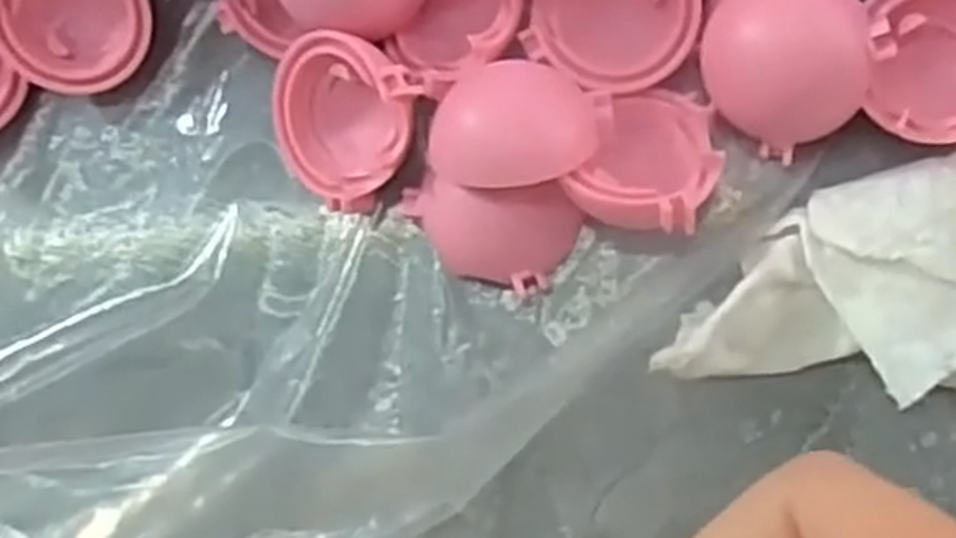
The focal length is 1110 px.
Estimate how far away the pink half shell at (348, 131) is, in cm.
19.9
